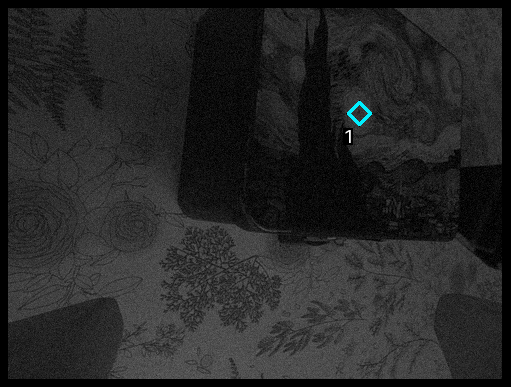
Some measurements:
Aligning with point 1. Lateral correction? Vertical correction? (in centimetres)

4.1 cm right, 4.0 cm up

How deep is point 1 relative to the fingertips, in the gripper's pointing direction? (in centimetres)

8.7 cm

